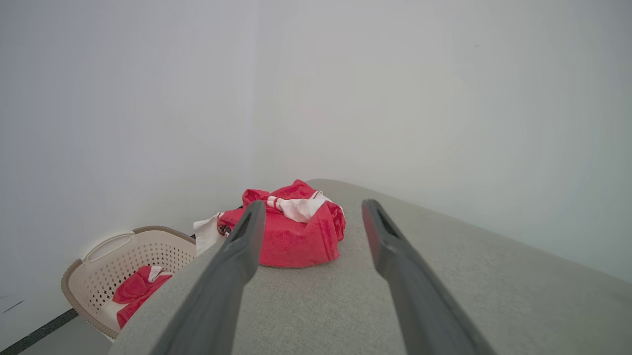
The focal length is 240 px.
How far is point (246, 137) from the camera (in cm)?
87.3
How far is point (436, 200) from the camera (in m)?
0.658
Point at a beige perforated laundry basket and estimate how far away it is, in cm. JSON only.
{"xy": [123, 261], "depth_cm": 59.7}
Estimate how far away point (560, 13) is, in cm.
44.2
